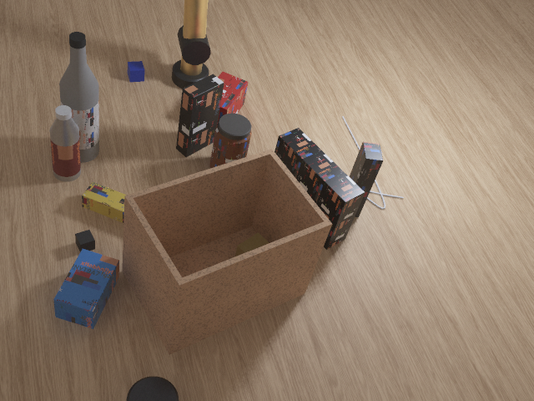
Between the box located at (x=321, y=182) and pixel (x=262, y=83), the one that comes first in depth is the box located at (x=321, y=182).
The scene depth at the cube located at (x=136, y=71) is 1.64 metres.
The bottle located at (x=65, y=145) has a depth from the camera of 1.34 metres.
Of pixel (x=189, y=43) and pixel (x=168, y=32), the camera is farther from pixel (x=168, y=32).
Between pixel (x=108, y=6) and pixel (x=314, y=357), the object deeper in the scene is pixel (x=108, y=6).
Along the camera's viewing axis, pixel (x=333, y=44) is 1.93 metres out.
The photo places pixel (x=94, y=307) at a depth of 1.16 metres.
